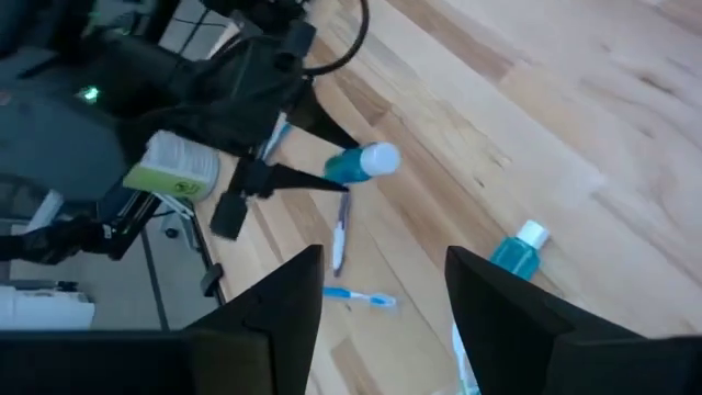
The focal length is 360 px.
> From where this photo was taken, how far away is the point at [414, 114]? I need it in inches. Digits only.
17.3
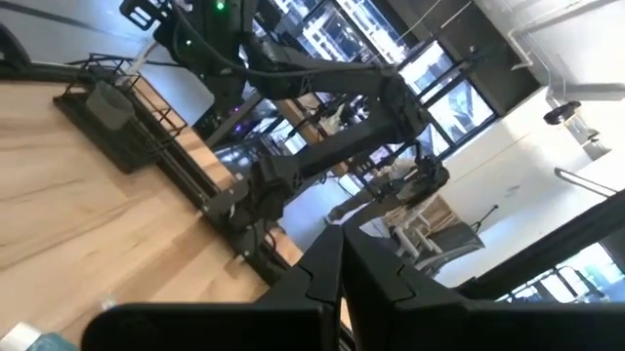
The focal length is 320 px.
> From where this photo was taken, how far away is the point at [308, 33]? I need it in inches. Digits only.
159.4
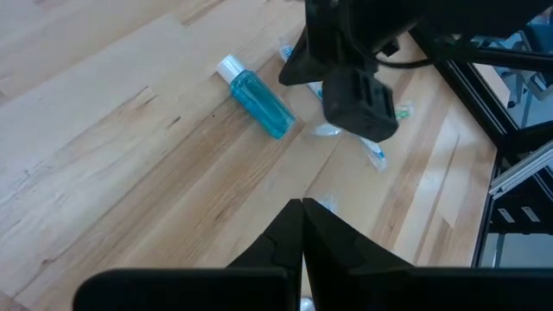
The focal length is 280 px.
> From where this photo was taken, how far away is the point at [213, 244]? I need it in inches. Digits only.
9.2
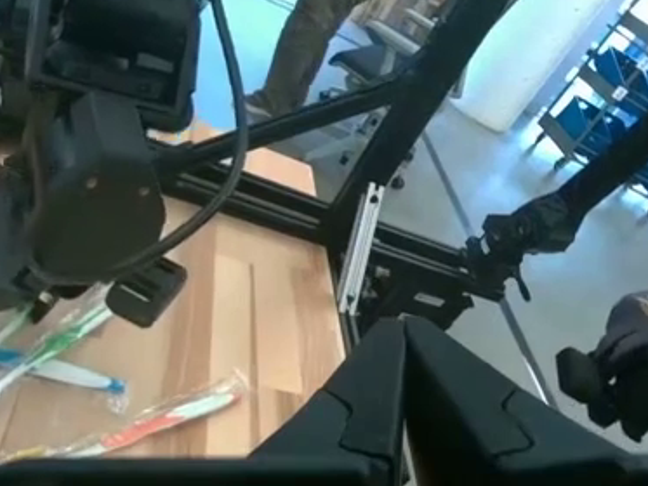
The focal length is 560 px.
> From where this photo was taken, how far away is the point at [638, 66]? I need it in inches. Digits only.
167.8
